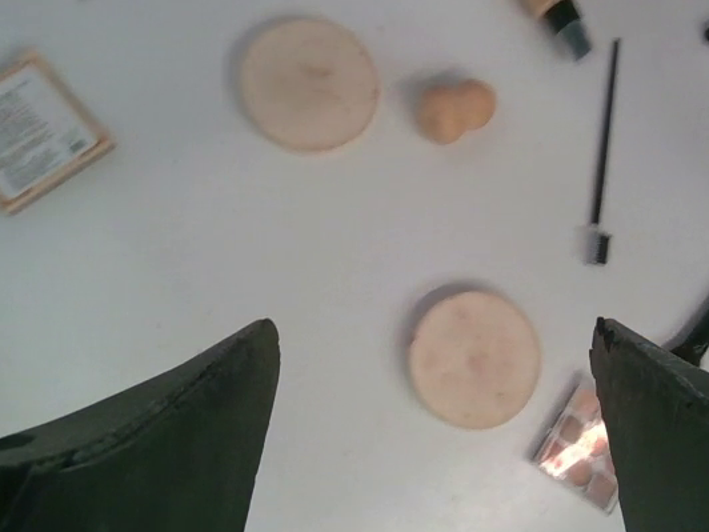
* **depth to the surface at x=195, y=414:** 0.103 m.
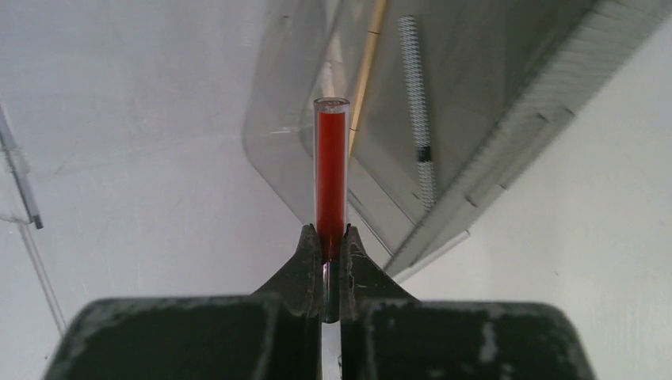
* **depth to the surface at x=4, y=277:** 0.297 m.
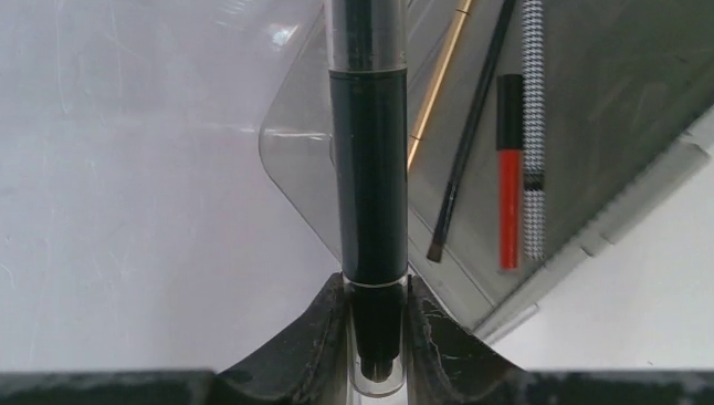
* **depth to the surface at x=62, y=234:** 0.332 m.
